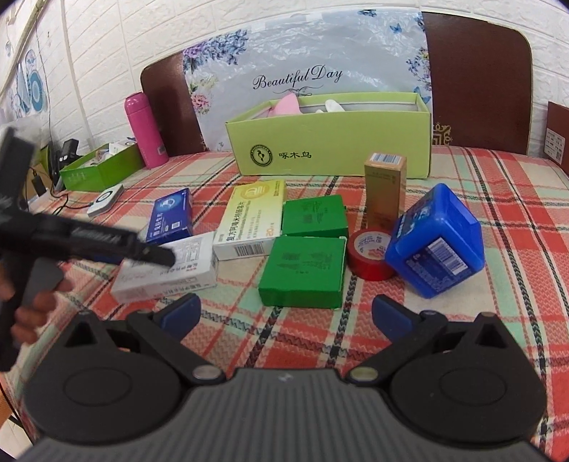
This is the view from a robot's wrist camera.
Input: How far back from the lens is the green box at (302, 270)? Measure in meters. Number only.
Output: 0.194
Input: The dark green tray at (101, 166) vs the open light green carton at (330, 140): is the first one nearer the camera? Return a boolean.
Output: False
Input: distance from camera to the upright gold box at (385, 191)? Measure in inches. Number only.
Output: 7.9
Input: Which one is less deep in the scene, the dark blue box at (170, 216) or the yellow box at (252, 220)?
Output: yellow box
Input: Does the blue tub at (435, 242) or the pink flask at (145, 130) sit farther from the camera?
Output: pink flask
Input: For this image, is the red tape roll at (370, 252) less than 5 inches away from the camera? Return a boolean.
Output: False
